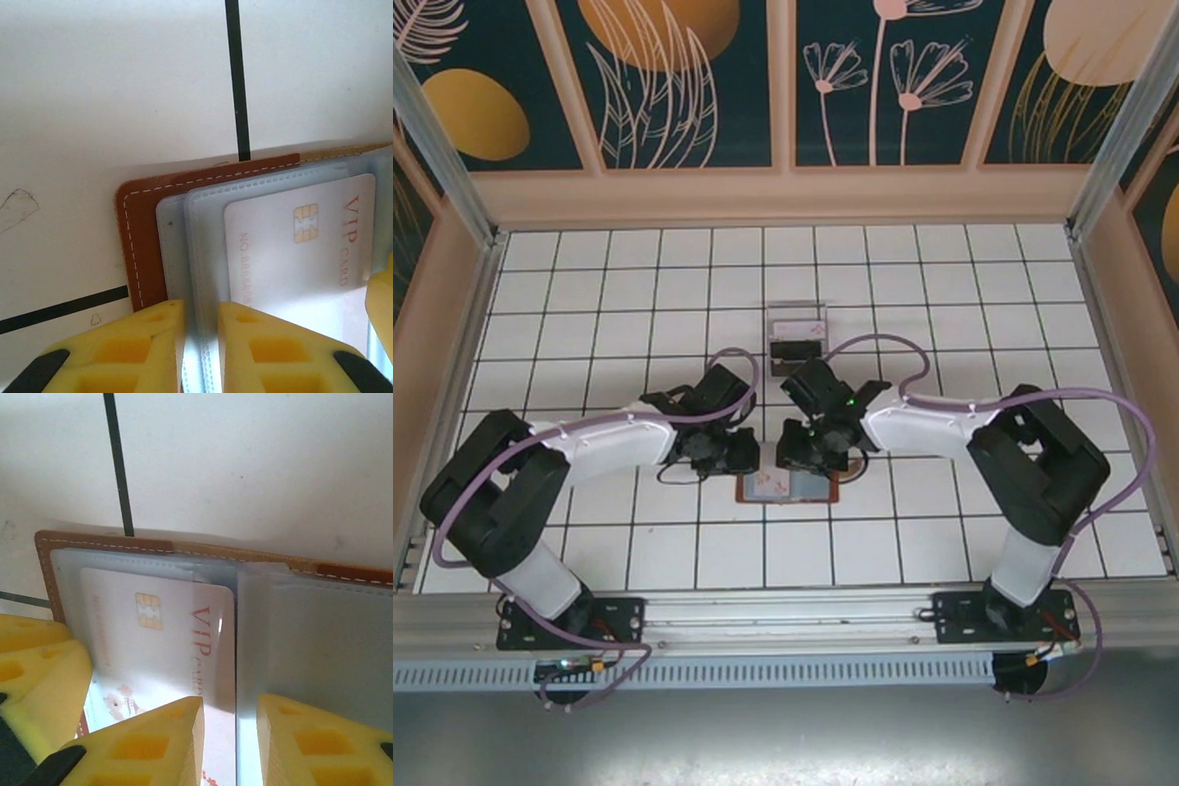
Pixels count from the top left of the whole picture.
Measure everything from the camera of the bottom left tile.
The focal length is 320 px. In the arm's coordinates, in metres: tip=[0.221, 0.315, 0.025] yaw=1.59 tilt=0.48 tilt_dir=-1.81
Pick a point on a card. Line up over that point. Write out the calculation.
Card: at (162, 639)
Spot straight below the gripper: (243, 694)
Gap right in the picture ≈ -0.028 m
Gap up in the picture ≈ 0.015 m
Picture right, in the arm's axes = (cos(yaw), sin(yaw)) = (cos(1.59), sin(1.59)) = (-0.019, 1.000)
Picture up, in the arm's axes = (-sin(yaw), cos(yaw)) = (-1.000, -0.019)
Move = gap right × picture right + gap up × picture up = -0.028 × (-0.019, 1.000) + 0.015 × (-1.000, -0.019) = (-0.014, -0.028) m
New position = tip + move = (0.221, 0.315) + (-0.014, -0.028) = (0.207, 0.287) m
Length of the move = √((-0.014)² + (-0.028)²) = 0.031 m
Lined up before moving (within 0.02 m)? 0.031 ≥ 0.02, so no
